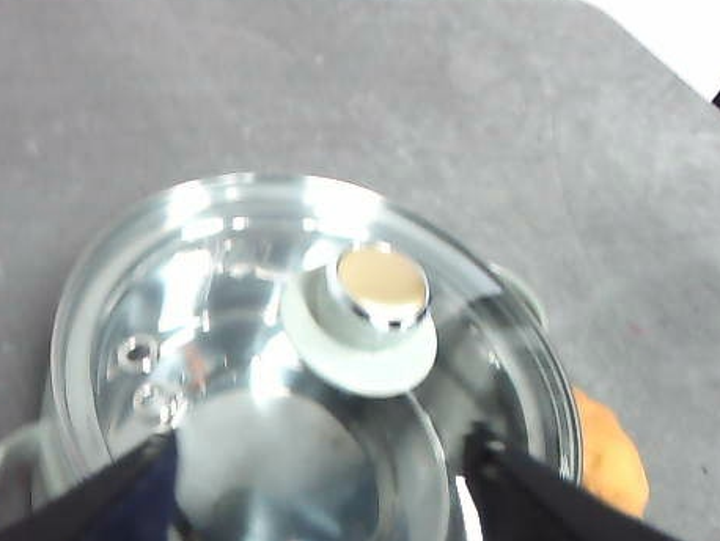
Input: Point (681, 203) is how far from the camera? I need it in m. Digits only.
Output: 0.805
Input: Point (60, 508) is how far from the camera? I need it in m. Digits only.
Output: 0.094
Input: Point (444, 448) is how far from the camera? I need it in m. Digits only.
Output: 0.412
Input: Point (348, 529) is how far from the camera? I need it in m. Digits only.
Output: 0.387
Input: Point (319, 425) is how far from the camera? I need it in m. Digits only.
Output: 0.432
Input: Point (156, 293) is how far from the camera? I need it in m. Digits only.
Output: 0.343
